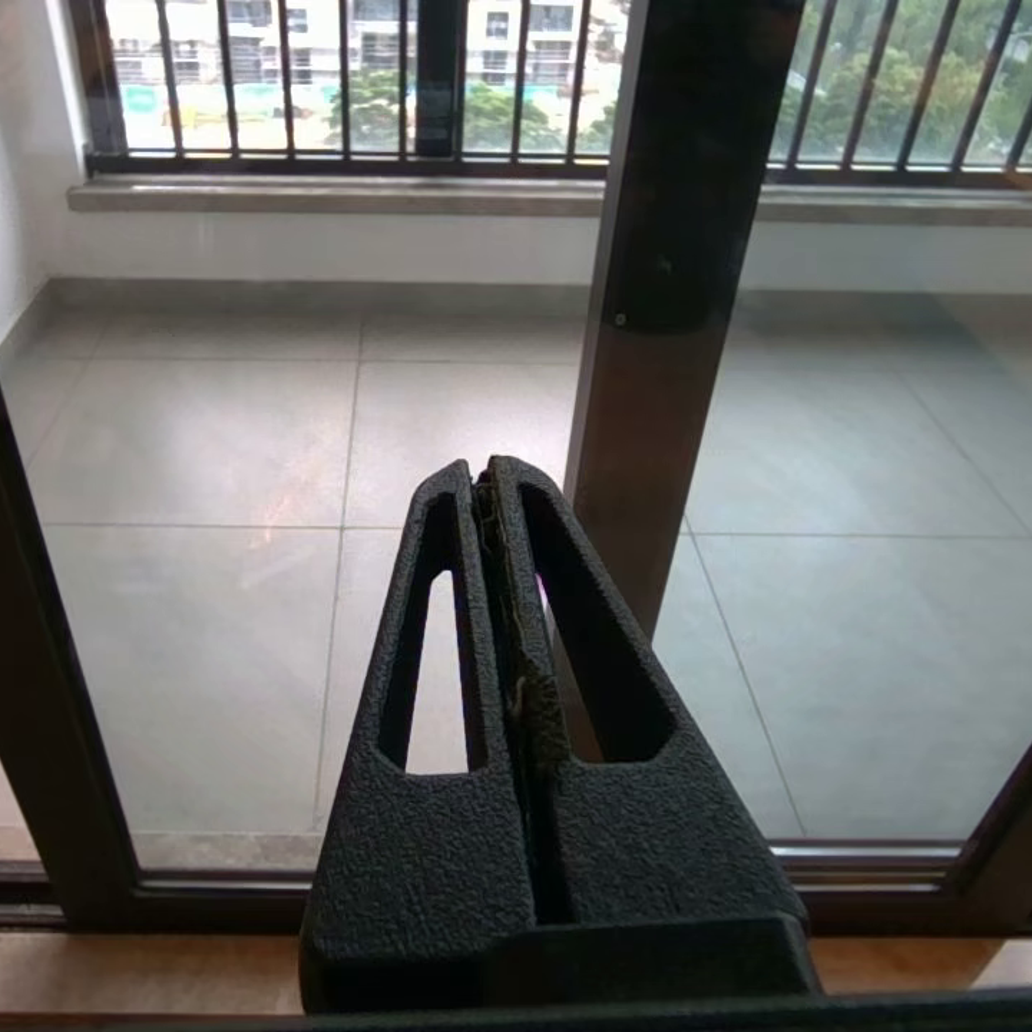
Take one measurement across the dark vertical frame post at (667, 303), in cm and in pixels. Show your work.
Physical span ≈ 8.9 cm
Opposite edges: (592, 286), (729, 317)
Apparent span = √((729 − 592)² + (317 − 286)²) = 140 px
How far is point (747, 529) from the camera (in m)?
0.689
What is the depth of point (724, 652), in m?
0.774
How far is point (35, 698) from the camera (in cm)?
76.9
